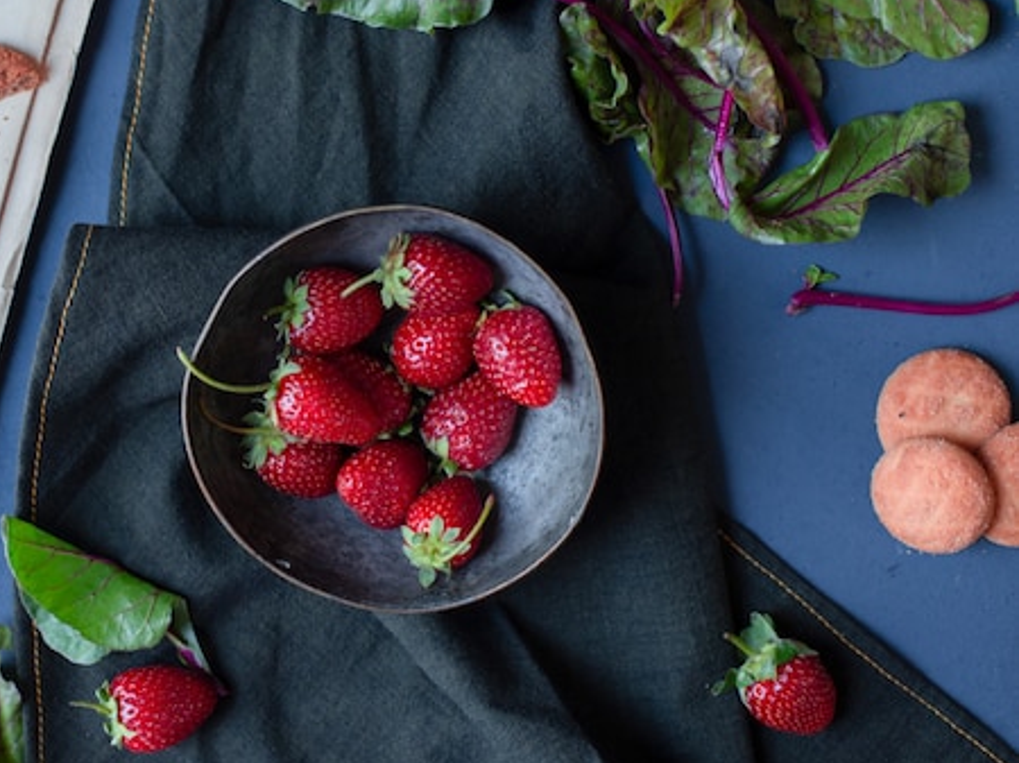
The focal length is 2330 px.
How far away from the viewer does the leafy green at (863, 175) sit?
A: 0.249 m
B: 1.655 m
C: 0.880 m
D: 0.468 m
C: 0.880 m
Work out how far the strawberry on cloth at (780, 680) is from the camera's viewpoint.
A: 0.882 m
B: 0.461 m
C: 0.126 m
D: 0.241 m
A: 0.882 m
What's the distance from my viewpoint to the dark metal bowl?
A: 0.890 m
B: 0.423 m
A: 0.890 m
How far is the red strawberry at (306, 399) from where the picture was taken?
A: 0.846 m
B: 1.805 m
A: 0.846 m
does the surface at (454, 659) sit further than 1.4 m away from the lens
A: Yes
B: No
B: No
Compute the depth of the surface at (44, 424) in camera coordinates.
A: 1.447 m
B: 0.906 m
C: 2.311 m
B: 0.906 m
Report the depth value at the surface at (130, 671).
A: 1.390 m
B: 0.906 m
B: 0.906 m
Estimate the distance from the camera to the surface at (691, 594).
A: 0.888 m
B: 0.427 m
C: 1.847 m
A: 0.888 m
